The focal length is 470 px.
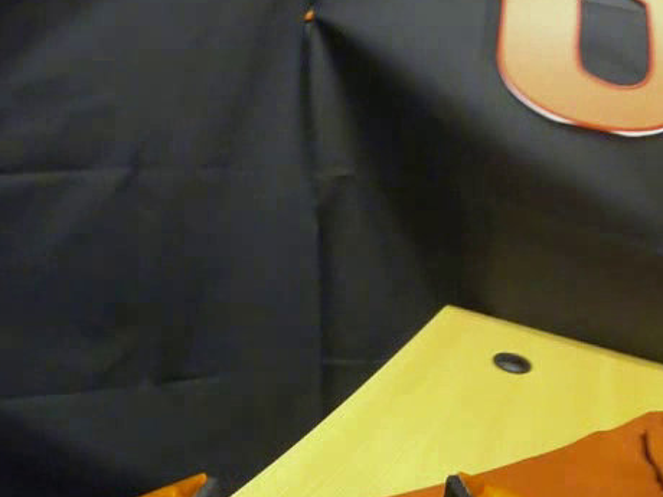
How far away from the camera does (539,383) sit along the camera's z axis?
1.524ft

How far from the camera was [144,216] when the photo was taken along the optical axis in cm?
57.6

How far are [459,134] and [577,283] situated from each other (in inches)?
11.23

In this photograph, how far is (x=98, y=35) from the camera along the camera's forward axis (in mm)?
504

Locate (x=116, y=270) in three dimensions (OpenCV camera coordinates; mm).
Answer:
(-285, 26, 563)

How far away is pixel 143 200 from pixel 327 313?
35.9cm

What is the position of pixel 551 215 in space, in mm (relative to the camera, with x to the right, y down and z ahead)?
(292, -57, 566)

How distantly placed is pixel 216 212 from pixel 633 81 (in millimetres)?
603

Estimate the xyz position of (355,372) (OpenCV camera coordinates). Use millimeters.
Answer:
(41, 243, 768)

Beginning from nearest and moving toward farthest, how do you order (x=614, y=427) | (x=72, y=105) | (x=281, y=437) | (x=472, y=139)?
(x=614, y=427) < (x=72, y=105) < (x=472, y=139) < (x=281, y=437)

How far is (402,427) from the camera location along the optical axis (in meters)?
0.38

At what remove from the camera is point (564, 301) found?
0.60m

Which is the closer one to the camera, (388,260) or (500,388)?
(500,388)

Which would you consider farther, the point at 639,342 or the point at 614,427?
the point at 639,342

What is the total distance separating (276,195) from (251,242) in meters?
0.09

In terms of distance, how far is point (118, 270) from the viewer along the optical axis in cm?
56.5

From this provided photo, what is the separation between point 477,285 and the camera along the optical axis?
67.5cm

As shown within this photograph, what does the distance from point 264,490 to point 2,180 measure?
0.51 m

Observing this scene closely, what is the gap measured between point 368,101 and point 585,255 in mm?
399

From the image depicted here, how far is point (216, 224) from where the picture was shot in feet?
2.06

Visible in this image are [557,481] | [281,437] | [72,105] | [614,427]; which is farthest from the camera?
[281,437]

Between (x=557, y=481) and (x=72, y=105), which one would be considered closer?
(x=557, y=481)

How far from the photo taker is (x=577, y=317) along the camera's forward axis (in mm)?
595
